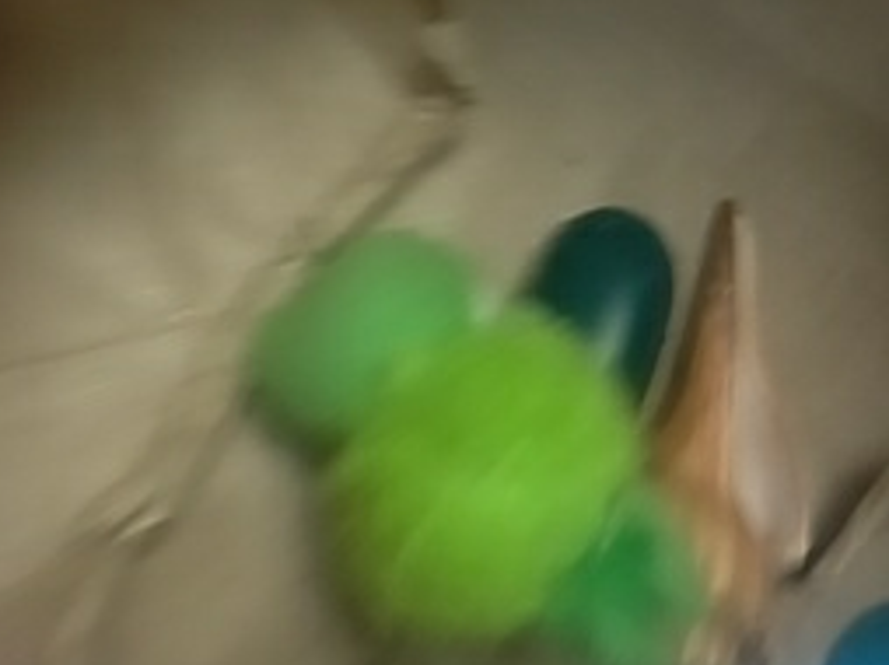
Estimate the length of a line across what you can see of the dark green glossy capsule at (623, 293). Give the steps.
Physical size ≈ 2.4 cm
Opposite edges: (558, 233), (668, 335)
Size in the image = sqrt((668 - 558)^2 + (335 - 233)^2) = 150 px
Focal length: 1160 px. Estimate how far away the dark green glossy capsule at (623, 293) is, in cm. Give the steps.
Distance from the camera = focal length * physical size / size in the image = 1160 * 2.4 / 150 = 18.6 cm
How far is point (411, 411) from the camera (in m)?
0.151
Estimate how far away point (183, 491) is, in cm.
18.3
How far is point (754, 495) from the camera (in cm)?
18.7
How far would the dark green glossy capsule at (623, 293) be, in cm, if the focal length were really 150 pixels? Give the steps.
Distance from the camera = focal length * physical size / size in the image = 150 * 2.4 / 150 = 2.4 cm
